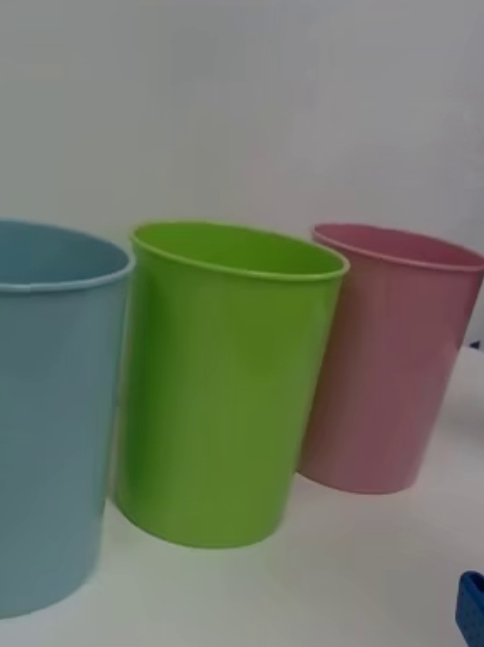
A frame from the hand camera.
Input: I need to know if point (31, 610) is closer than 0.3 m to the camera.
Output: nope
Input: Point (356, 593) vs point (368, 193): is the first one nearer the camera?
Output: yep
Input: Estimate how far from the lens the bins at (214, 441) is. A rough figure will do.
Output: approx. 0.45 m
